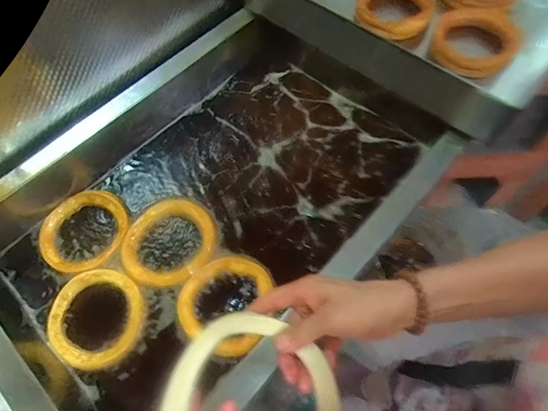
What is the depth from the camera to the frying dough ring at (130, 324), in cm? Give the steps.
Edge pixels: (97, 268), (97, 371)
Physical size parallel to the image plane ≈ 17.2 cm
Size in the image = 371 - 268 = 103 px
Focal length ≈ 360 px
Depth = focal length * physical size / size in the image = 360 * 17.2 / 103 = 60.1 cm
